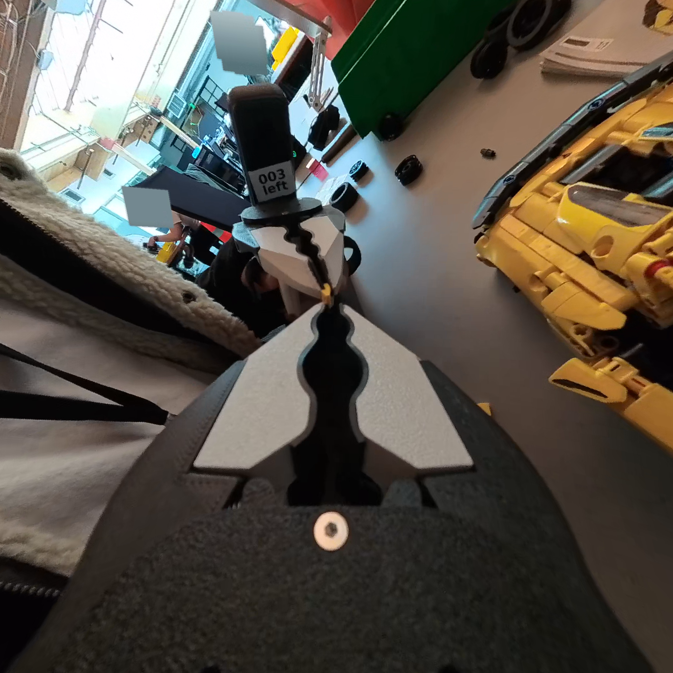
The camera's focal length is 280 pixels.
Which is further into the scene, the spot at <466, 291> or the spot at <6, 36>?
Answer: the spot at <6, 36>
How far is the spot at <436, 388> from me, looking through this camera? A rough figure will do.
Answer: 0.08 m
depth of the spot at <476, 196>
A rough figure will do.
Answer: 0.26 m
